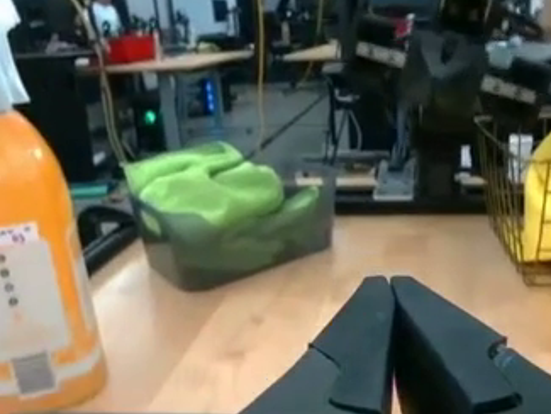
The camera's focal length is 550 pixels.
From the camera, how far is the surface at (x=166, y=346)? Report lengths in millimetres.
449 millimetres

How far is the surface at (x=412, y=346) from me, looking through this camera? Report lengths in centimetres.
8.5 centimetres

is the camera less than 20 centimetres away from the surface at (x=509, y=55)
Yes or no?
no

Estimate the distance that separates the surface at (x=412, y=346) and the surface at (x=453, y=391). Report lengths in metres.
0.019 metres

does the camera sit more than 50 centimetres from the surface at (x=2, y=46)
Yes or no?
no

